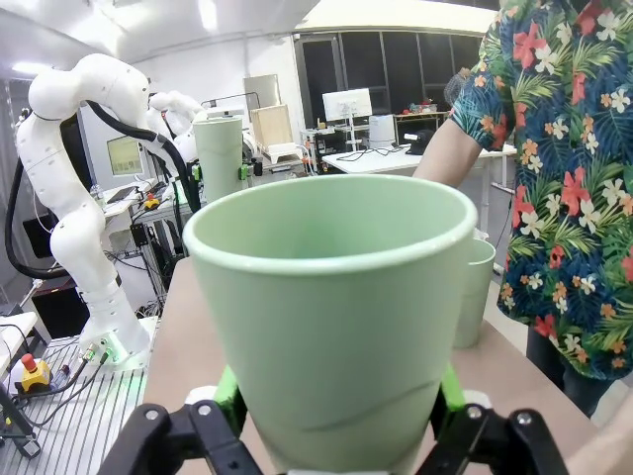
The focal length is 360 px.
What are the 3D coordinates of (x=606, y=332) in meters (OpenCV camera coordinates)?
(0.470, 0.136, 0.431)

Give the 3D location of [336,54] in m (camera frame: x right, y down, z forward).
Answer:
(0.343, -3.354, 5.544)

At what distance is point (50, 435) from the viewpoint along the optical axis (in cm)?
56.6

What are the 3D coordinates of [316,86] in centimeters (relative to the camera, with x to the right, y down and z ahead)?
(0.1, -278.8, 570.3)

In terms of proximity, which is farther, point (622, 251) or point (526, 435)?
point (622, 251)

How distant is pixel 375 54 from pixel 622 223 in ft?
20.704

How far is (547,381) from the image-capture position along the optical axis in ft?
1.365

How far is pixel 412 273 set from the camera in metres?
0.066

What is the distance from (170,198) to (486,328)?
2125 mm

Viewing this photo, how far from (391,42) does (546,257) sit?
249.98 inches

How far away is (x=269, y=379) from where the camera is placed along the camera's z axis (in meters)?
0.080

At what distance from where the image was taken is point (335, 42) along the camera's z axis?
214.82 inches

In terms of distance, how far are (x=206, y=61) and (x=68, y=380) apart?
19.277 ft

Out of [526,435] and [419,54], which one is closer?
[526,435]

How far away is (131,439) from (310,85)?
6.282m

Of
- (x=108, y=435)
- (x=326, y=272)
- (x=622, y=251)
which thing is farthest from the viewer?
(x=108, y=435)

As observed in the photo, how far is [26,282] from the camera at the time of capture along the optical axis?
319.9 cm

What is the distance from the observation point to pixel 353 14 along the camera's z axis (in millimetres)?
5202

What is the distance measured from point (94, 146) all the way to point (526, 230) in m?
5.719

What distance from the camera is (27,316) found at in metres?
0.869

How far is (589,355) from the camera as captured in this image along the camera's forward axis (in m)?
0.469

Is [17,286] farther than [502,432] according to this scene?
Yes

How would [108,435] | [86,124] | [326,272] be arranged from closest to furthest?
[326,272]
[108,435]
[86,124]
